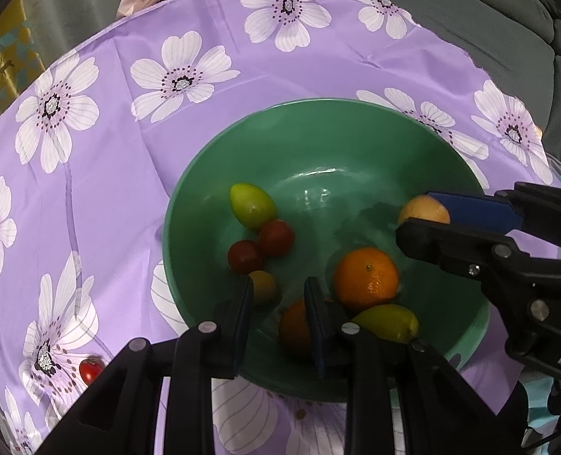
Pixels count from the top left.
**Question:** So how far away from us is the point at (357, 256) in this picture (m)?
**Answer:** It's 0.14 meters away.

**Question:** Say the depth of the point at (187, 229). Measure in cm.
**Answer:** 14 centimeters, roughly.

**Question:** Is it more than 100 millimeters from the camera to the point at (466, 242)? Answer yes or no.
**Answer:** No.

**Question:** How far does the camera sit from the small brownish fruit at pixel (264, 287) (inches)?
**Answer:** 6 inches or so.

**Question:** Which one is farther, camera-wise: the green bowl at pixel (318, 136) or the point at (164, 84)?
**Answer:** The more distant is the point at (164, 84).

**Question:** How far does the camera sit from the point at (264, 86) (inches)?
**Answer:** I'd estimate 13 inches.

